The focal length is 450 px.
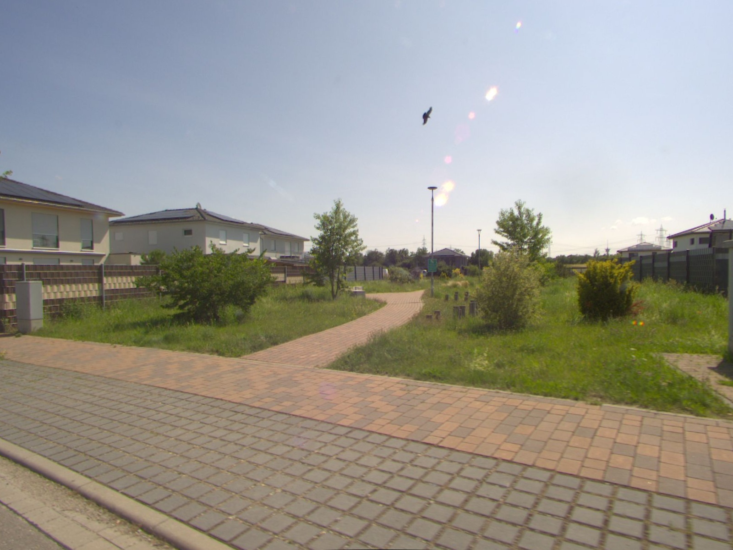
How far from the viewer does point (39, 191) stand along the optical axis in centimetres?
3025

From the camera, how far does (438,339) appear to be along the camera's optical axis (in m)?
8.73

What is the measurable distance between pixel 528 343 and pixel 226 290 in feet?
28.3

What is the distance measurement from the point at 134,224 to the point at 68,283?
31.2 metres

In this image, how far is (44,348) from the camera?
948 centimetres

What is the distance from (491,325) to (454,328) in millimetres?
876

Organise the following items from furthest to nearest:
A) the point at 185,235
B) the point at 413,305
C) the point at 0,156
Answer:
1. the point at 185,235
2. the point at 413,305
3. the point at 0,156

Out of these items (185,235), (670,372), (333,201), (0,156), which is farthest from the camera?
(185,235)

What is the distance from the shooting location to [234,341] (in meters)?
8.72

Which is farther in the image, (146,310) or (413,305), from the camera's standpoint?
(413,305)

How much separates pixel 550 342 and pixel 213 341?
6.34 metres

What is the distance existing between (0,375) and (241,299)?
5.93 m

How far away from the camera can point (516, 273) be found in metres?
10.3

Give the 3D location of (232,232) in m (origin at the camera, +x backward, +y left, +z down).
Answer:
(-43.98, 12.93, -3.97)

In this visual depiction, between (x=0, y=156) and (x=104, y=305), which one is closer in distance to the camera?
(x=0, y=156)

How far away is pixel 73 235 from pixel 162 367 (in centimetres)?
2952

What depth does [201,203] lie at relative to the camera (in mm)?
47393

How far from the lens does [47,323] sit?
513 inches

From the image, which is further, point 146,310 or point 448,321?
point 146,310

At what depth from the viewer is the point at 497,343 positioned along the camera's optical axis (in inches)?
316

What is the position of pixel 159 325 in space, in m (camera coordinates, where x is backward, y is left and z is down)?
(-12.00, 5.47, 1.29)

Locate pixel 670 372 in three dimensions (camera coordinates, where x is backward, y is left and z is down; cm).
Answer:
(-548, -379, 117)

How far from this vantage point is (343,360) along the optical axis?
6995mm
